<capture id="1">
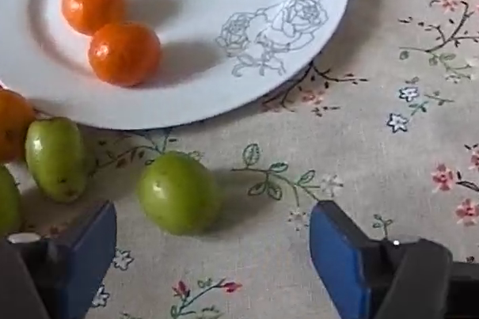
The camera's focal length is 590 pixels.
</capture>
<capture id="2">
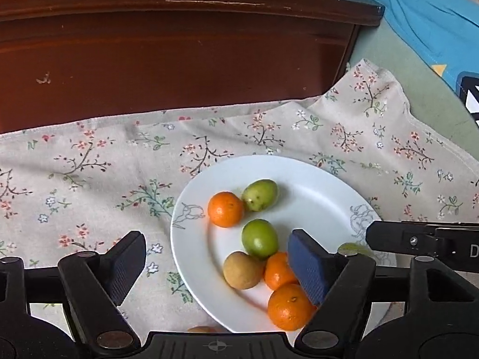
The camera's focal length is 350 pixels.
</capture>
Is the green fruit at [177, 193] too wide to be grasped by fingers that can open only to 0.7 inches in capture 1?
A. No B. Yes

B.

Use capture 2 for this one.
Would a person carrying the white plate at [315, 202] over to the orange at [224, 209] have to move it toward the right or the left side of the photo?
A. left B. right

A.

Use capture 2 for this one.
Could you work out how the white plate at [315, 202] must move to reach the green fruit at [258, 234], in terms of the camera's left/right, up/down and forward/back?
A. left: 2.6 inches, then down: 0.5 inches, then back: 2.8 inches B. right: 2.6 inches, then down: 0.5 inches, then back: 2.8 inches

A.

